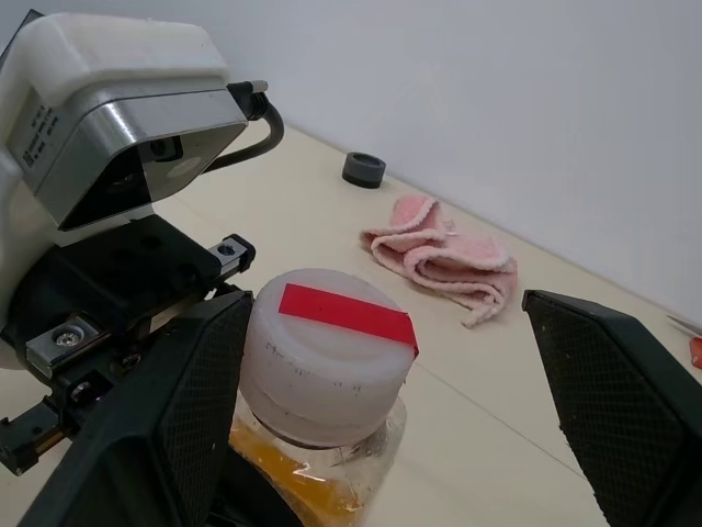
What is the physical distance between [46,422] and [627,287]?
0.671m

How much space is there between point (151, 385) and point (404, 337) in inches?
2.37

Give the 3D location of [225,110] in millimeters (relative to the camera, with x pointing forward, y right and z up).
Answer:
(105, -29, 37)

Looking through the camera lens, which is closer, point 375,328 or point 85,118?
point 85,118

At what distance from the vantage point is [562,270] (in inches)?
23.83

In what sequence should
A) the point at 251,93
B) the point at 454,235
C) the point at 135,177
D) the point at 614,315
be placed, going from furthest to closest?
the point at 454,235, the point at 251,93, the point at 135,177, the point at 614,315

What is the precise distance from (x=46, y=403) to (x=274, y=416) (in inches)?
2.70

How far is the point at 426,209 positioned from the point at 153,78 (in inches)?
17.39

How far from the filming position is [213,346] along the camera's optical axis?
7.6 cm

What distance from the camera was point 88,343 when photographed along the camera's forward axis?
10.8 cm

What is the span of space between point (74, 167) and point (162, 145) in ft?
0.057

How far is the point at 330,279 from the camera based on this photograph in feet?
0.375

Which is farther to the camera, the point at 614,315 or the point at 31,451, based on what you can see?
the point at 31,451

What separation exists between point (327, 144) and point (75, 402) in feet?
2.439

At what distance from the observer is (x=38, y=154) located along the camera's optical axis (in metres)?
0.087

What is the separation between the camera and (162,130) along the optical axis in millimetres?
87

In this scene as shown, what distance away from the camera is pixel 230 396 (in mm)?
83

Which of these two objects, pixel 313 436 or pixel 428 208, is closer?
pixel 313 436

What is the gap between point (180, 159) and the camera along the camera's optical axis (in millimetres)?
107

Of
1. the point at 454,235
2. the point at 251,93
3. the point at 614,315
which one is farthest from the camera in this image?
the point at 454,235

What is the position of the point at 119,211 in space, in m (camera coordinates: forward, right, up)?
(0.116, -0.061, 0.014)

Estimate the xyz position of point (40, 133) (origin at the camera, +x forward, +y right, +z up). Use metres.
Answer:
(0.084, -0.060, 0.025)

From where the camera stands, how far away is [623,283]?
597 mm
